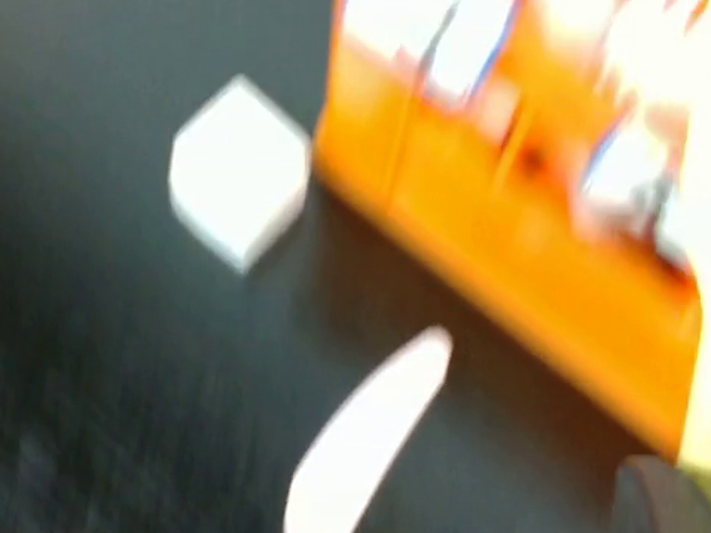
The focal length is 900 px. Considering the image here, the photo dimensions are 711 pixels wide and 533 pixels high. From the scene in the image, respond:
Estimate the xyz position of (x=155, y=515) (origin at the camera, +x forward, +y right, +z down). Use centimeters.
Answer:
(29.2, -6.4, 8.0)

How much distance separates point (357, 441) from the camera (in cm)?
30.5

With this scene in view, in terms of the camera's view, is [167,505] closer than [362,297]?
Yes

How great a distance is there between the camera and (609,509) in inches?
12.14

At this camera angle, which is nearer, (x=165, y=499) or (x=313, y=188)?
(x=165, y=499)

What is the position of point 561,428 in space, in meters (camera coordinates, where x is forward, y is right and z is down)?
(0.317, 0.073, 0.057)

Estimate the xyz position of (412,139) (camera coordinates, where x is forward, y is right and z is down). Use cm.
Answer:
(29.0, 1.8, -4.1)

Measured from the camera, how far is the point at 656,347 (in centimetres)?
29.0

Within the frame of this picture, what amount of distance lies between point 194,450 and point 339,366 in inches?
2.23

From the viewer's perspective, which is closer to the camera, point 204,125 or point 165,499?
point 165,499

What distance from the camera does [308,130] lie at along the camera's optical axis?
0.34 meters

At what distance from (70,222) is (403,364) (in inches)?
5.04

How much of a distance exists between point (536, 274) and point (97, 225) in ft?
0.51

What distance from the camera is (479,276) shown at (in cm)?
32.6

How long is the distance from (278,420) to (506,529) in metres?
0.09

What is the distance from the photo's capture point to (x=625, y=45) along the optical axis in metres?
0.22

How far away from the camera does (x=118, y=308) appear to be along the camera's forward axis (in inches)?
12.37

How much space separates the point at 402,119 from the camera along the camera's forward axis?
285 millimetres

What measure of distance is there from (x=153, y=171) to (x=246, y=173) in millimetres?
38

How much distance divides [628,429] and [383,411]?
88mm

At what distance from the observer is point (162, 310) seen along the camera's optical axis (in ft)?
1.04
